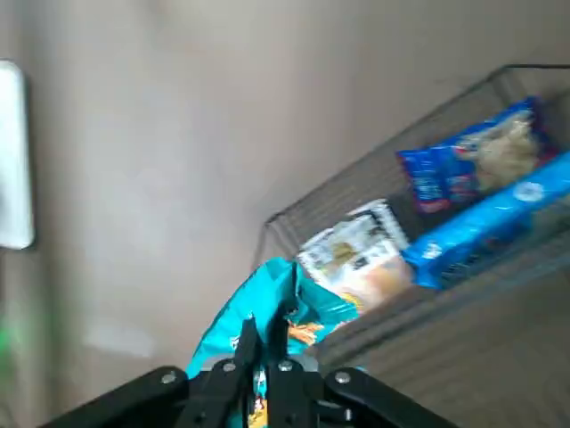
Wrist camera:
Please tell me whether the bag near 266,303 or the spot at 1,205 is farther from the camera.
spot at 1,205
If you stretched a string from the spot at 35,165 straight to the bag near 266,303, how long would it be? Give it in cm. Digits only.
77
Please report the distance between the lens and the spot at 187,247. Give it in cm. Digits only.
66
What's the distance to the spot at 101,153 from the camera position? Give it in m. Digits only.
0.67
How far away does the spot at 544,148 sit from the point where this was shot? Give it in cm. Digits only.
46
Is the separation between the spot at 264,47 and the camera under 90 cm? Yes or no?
Yes
